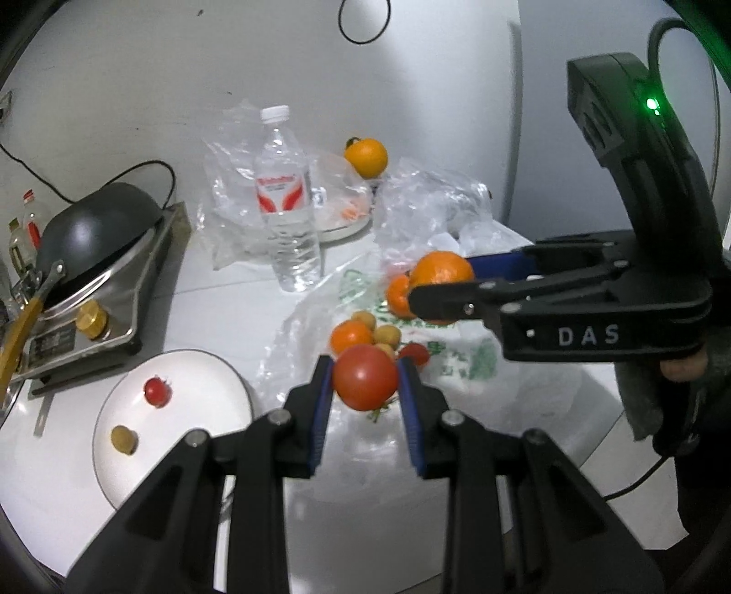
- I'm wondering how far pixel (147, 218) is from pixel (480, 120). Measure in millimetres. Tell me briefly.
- Pixel (147, 218) lies at a distance from pixel (480, 120) of about 886 millimetres.
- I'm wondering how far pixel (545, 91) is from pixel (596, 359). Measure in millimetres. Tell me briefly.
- Pixel (545, 91) lies at a distance from pixel (596, 359) of about 659 millimetres.
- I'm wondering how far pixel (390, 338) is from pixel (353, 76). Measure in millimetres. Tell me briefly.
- Pixel (390, 338) lies at a distance from pixel (353, 76) of about 603 millimetres.
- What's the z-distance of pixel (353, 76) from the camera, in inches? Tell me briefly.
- The estimated depth of pixel (353, 76) from the camera is 20.0 inches.
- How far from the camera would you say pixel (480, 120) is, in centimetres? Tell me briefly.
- Looking through the camera, pixel (480, 120) is about 67.7 centimetres away.
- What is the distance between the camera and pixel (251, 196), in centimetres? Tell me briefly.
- Relative to the camera, pixel (251, 196) sits at a depth of 33.8 centimetres.
